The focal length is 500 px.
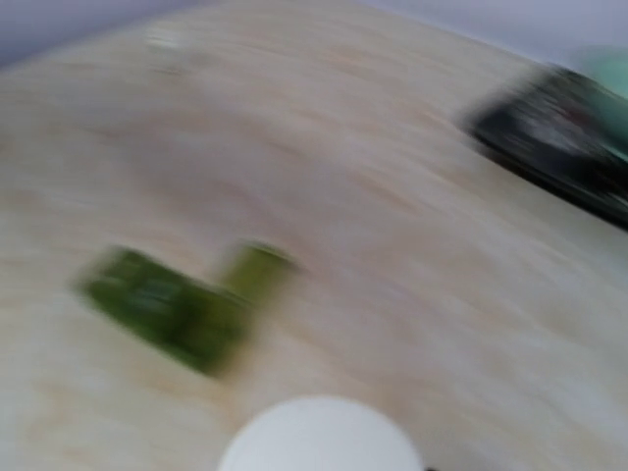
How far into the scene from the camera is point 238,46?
57.3 centimetres

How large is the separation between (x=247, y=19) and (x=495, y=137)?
0.429 metres

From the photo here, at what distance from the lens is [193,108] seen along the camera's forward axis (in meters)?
0.453

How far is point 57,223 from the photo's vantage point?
33.2cm

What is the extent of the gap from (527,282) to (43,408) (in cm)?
27.5

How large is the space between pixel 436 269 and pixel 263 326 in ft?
0.355

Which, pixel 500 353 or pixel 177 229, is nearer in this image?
pixel 500 353

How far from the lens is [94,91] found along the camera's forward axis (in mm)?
494

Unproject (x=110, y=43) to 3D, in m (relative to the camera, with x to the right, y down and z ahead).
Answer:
(-0.262, -0.253, 0.610)

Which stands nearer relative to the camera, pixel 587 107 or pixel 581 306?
pixel 581 306

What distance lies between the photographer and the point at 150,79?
50.9 centimetres

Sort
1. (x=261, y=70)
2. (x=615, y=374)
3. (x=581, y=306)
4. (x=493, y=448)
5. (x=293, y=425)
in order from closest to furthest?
(x=293, y=425) → (x=493, y=448) → (x=615, y=374) → (x=581, y=306) → (x=261, y=70)

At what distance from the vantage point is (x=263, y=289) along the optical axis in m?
0.257

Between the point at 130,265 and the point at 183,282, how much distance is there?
0.034m

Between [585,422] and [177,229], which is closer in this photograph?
[585,422]

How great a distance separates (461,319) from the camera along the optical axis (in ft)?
0.867

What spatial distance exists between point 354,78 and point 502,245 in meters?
0.264

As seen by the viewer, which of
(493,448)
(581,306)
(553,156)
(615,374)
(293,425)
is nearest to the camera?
(293,425)

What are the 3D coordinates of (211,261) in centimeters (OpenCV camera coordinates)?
(-5.9, 1.6, 30.2)

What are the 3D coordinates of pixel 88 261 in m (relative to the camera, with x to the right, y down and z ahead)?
(-0.140, 0.016, 0.303)

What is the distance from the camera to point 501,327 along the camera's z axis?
259 mm

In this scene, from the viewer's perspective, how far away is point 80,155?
0.399m

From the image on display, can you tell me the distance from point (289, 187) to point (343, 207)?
44 millimetres
